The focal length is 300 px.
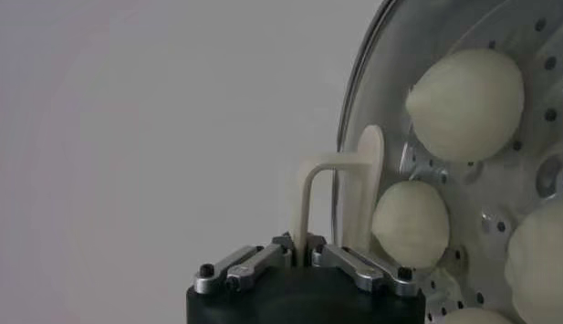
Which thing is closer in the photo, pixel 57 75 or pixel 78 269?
pixel 57 75

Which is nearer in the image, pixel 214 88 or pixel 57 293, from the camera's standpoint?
pixel 214 88

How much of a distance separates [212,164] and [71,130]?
0.22 metres

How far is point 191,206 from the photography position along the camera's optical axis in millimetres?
494

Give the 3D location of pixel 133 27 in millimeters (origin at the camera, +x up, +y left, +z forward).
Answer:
(197, 217, 444)

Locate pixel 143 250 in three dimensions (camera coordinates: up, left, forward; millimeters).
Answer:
(-149, 232, 505)

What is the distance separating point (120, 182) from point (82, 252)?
142mm

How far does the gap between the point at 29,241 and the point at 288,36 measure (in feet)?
1.77

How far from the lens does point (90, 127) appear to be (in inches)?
18.48

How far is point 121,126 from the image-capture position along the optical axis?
1.538ft

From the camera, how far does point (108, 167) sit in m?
0.48

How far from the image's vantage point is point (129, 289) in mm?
518

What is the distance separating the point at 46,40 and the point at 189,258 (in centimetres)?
40.1

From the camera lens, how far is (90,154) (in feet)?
1.56

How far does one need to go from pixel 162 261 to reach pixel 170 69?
1.031 feet

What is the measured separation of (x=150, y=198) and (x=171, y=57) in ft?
0.73

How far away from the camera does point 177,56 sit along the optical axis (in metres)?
0.45

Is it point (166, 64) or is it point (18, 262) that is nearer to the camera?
point (166, 64)

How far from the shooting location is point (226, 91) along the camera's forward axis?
465mm

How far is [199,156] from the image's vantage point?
0.48 metres

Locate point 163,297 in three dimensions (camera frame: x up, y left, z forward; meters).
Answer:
(-0.236, 0.205, 0.522)
